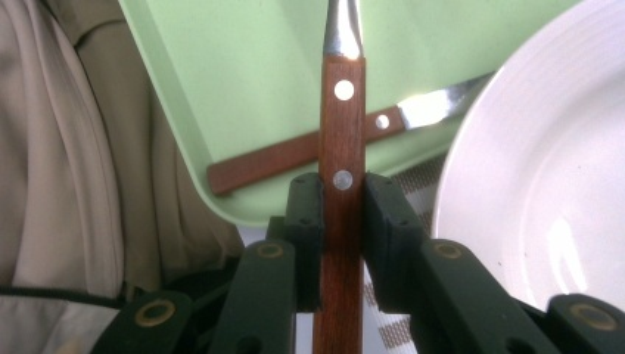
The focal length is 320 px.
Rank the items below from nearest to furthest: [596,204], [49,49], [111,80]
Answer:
[596,204] → [49,49] → [111,80]

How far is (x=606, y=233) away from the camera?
14.4 cm

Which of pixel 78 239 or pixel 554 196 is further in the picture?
pixel 78 239

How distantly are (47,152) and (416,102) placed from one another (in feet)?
0.745

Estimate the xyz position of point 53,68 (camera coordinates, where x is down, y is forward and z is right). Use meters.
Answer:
(-0.071, 0.207, -0.168)

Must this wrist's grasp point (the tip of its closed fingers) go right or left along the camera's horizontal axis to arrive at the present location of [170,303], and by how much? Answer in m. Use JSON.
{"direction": "left", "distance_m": 0.035}

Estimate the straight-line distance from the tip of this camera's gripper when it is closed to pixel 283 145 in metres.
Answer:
0.052

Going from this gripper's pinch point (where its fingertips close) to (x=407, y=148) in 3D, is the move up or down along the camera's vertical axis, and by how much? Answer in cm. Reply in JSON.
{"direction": "up", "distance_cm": 2.0}

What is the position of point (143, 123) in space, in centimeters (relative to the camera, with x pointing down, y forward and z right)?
(-4.0, 24.0, -12.7)

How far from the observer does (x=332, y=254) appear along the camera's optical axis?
9.5 cm

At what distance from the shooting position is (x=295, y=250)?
0.241 ft

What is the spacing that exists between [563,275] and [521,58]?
10.0 centimetres

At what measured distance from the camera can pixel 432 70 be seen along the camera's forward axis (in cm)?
15.6

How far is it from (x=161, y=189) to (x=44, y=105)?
3.59 inches

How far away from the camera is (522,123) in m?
0.126

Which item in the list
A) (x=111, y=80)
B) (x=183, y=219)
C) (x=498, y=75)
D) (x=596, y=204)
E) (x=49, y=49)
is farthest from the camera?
(x=183, y=219)

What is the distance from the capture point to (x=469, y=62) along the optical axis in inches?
6.04

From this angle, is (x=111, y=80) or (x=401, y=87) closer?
(x=401, y=87)

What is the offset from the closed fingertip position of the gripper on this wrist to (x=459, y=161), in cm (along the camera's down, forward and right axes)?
(-1.2, 1.1, 4.8)

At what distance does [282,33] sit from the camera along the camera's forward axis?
16.6 centimetres

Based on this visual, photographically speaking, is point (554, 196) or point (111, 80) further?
point (111, 80)

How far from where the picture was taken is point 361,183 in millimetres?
95

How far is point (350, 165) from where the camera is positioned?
9.4 centimetres

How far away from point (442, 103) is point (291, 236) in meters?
0.112

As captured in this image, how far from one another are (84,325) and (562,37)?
0.345 m

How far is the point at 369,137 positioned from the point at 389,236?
8.3 centimetres

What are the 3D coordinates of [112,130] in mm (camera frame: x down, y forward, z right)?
(-34, 235, -147)
